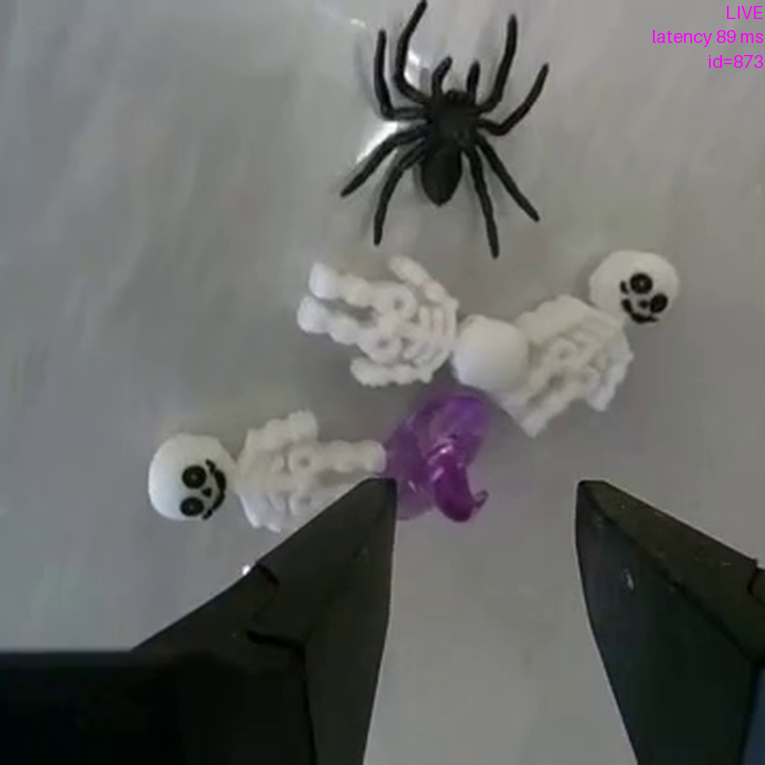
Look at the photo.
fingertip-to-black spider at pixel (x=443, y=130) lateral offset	Left 0.3 in.
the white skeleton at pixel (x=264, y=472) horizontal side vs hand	Left.
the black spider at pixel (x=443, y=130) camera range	4.0 in.
